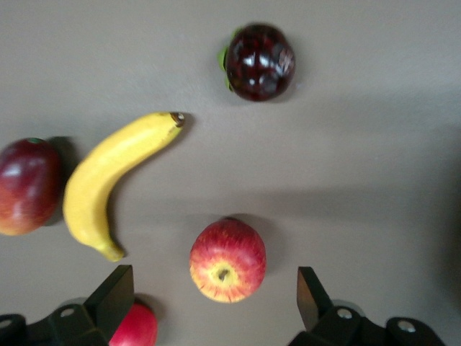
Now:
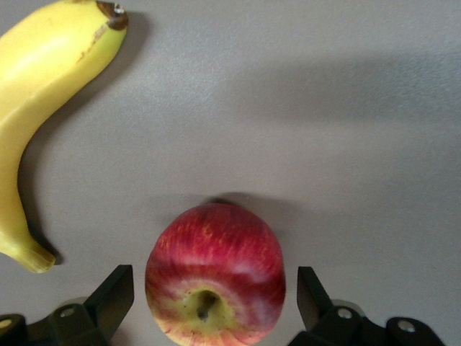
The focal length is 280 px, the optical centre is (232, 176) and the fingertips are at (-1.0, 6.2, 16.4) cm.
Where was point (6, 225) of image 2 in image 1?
[100, 231]
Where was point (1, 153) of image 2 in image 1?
[101, 192]
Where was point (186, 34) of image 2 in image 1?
[214, 126]
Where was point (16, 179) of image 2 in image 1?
[106, 205]
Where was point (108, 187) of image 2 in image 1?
[161, 209]
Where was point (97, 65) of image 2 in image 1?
[166, 144]
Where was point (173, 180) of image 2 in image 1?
[202, 205]
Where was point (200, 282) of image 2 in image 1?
[221, 259]
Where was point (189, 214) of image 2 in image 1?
[214, 225]
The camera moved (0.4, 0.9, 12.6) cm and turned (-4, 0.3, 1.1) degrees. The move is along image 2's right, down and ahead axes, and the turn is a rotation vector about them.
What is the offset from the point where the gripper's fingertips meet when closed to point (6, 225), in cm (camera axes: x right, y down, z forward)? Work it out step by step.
Same point in image 1: (100, 231)
Lens distortion: small
Without the rotation = (100, 231) rotated by (4, -0.3, -1.1) degrees = (101, 214)
Shift in x = 101 - 6 = 95 px
Pixels from centre = 101 - 232 = -131 px
Depth = (focal length * move right - pixels from centre * move ahead) / shift = (280 * 0.4 - (-131) * 12.6) / 95 = (112 - (-1650.6)) / 95 = 1762.6 / 95 = 18.6 cm
Right of the camera ~ -15.3 cm
Down from the camera ~ 3.3 cm
Offset = (right, down, depth) - fingertips = (-15.3, 3.3, 18.6) - (-1.0, 6.2, 16.4) = (-14.3, -2.9, 2.2) cm
Between the fingers? no
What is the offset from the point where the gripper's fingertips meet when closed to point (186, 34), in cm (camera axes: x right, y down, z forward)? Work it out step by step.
Same point in image 1: (214, 126)
Lens distortion: small
Without the rotation = (214, 126) rotated by (4, -0.3, -1.1) degrees = (211, 106)
Shift in y = 106 - 34 = 72 px
Pixels from centre = 106 - 176 = -70 px
Depth = (focal length * move down - pixels from centre * move ahead) / shift = (280 * 0.9 - (-70) * 12.6) / 72 = (252 - (-882)) / 72 = 1134 / 72 = 15.8 cm
Right of the camera = (x - centre x) * depth / focal length = (186 - 232) * 15.8 / 280 = -2.6 cm
Down from the camera = (y - centre y) * depth / focal length = (34 - 176) * 15.8 / 280 = -8.0 cm
Offset = (right, down, depth) - fingertips = (-2.6, -8.0, 15.8) - (-1.0, 6.2, 16.4) = (-1.6, -14.2, -0.6) cm
Between the fingers? no
